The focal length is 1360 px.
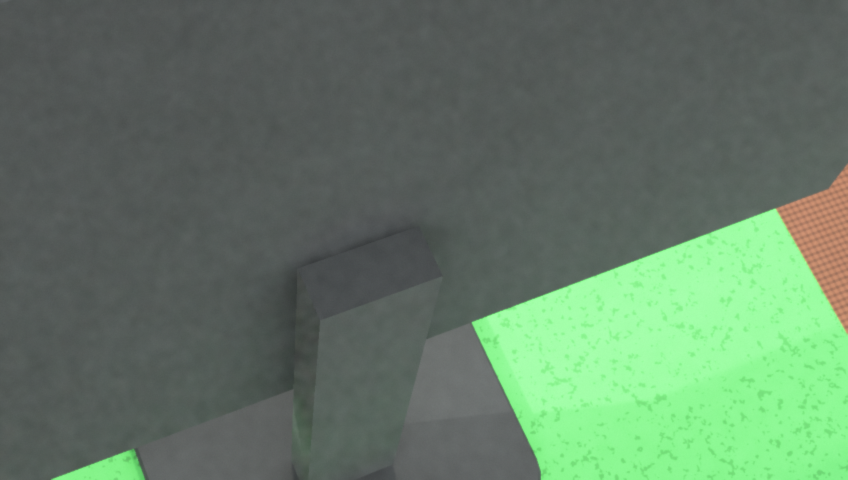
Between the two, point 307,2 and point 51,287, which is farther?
point 51,287

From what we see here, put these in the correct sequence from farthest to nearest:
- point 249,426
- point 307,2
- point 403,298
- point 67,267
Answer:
point 249,426 → point 403,298 → point 67,267 → point 307,2

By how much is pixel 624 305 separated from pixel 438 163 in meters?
0.375

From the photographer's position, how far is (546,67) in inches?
19.69

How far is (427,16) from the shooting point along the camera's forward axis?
434mm

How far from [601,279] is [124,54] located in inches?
21.51

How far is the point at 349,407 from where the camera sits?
67.3 cm

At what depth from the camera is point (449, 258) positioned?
0.628 metres

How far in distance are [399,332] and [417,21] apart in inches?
8.05

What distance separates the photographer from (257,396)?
2.245ft

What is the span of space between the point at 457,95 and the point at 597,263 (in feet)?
0.842

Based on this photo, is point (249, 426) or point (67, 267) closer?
point (67, 267)

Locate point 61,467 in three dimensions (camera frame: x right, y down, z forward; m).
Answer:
(-0.175, 0.110, 0.656)

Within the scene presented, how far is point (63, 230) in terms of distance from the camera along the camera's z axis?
457 mm

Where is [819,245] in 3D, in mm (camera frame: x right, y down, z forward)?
(549, 8, 1886)

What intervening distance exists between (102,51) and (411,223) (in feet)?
0.714

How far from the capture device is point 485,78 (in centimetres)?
48.8

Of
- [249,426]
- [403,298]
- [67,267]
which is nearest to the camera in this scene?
[67,267]

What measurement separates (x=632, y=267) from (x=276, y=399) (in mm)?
250

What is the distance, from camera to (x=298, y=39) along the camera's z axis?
415 mm

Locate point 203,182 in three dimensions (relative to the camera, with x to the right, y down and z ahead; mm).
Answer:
(-76, -20, 468)

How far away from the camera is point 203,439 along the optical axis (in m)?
0.803

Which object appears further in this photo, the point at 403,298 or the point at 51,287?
the point at 403,298
